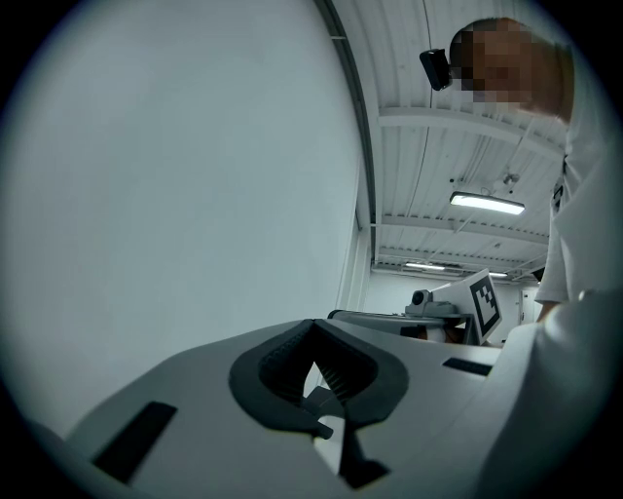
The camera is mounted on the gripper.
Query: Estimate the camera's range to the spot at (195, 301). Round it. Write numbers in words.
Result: sixteen centimetres
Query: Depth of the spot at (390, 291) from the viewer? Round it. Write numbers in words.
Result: four hundred eighteen centimetres
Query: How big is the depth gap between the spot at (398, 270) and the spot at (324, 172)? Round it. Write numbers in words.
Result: three hundred seventy centimetres
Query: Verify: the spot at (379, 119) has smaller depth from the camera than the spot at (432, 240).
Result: yes
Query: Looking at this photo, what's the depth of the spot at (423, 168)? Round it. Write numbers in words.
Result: one hundred fifty-one centimetres
